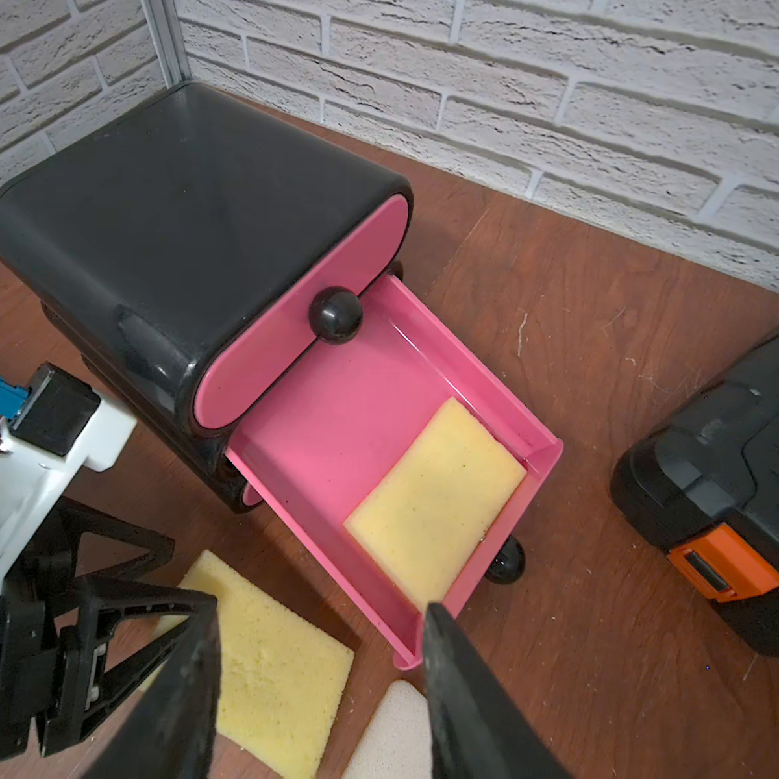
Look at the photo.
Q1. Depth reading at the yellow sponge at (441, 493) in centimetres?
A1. 28.8 cm

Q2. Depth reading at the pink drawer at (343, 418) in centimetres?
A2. 31.2 cm

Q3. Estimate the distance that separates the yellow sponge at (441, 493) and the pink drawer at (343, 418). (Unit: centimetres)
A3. 8.2 cm

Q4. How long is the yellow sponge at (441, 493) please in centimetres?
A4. 11.5 cm

